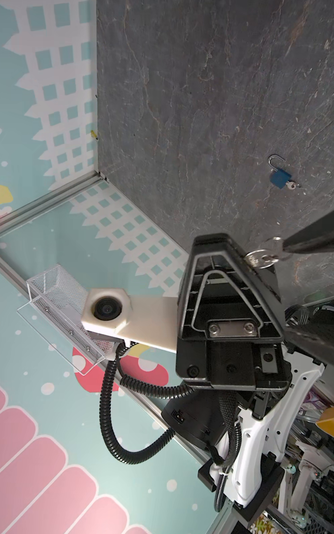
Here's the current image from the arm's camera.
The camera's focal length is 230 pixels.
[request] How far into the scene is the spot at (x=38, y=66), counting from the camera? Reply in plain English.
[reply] In camera coordinates, the spot at (x=38, y=66) has a depth of 50.6 centimeters.
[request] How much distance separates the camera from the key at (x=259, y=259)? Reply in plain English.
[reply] The key at (x=259, y=259) sits 12.3 centimeters from the camera.
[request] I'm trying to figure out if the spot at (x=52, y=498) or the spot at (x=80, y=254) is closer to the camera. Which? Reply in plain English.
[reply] Out of the spot at (x=52, y=498) and the spot at (x=80, y=254), closest to the camera is the spot at (x=52, y=498).
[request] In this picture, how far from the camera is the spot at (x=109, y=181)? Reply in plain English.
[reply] In this image, the depth of the spot at (x=109, y=181) is roughly 80.9 centimeters.
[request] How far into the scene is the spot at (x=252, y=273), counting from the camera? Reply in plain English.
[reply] The spot at (x=252, y=273) appears at a camera distance of 11.3 centimeters.
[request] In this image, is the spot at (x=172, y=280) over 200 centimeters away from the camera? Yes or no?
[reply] No.
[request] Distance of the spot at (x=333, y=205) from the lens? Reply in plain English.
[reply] From where the picture was taken, the spot at (x=333, y=205) is about 38.7 centimeters away.
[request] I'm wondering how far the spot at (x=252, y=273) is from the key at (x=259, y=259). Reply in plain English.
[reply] The straight-line distance between the key at (x=259, y=259) and the spot at (x=252, y=273) is 1.4 centimeters.
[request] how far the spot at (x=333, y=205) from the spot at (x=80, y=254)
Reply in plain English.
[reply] The spot at (x=80, y=254) lies at a distance from the spot at (x=333, y=205) of about 64.9 centimeters.
